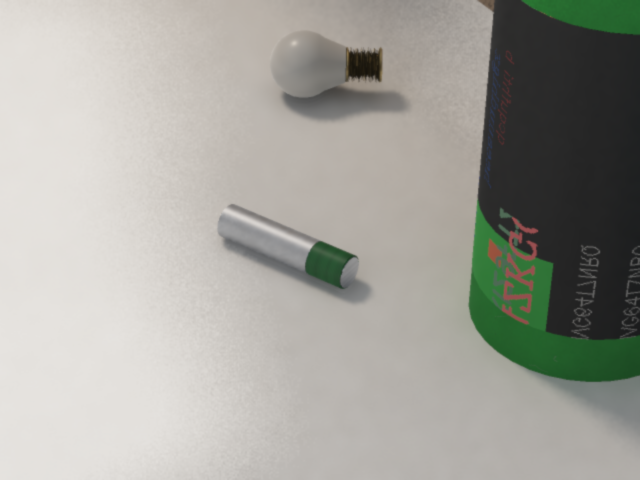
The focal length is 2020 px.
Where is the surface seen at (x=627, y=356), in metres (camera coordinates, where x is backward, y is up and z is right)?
(-0.552, -0.032, 0.084)

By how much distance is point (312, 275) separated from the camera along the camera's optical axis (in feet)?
1.926

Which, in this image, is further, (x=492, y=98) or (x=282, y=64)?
(x=282, y=64)

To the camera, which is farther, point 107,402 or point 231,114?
point 231,114

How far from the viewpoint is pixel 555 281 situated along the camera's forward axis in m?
0.538

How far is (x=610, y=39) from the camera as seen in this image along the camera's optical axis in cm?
49.1

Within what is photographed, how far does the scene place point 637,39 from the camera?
1.610 ft

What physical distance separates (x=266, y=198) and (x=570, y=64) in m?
0.149

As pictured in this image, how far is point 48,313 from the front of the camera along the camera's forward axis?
0.574 meters

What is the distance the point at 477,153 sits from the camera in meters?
0.645

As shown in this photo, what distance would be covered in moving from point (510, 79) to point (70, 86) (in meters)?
0.203

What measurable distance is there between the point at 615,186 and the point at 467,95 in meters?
0.162

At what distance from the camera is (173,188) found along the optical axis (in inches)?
24.60

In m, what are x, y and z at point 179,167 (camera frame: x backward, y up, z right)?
(-0.634, 0.023, -0.044)

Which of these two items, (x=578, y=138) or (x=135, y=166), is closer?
(x=578, y=138)

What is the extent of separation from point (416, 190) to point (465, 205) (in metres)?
0.017

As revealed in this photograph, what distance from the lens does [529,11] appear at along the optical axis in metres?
0.500
